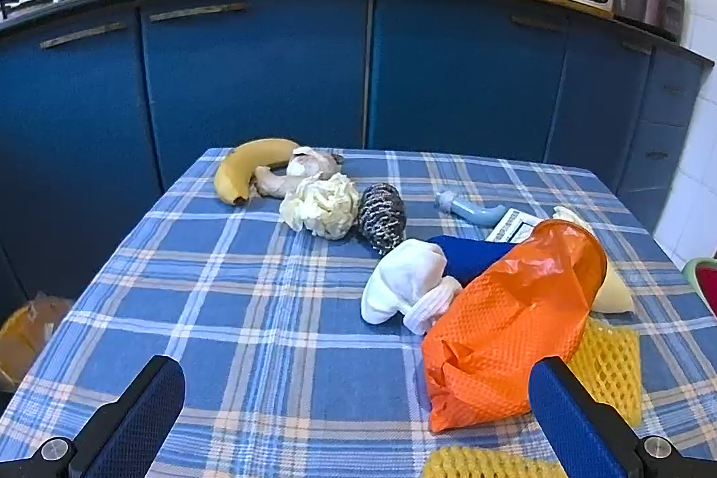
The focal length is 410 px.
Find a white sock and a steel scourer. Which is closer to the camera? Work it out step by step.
White sock: at (404, 285), depth ≈ 24.7 cm
Steel scourer: at (382, 215), depth ≈ 33.7 cm
Comparison: 24.7 < 33.7
Closer: white sock
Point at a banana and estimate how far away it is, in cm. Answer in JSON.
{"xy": [250, 165], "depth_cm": 43.4}
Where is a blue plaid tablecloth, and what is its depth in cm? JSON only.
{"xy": [250, 385], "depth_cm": 22.5}
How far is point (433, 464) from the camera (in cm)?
17.9
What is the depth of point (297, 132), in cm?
70.2
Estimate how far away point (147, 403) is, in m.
0.083
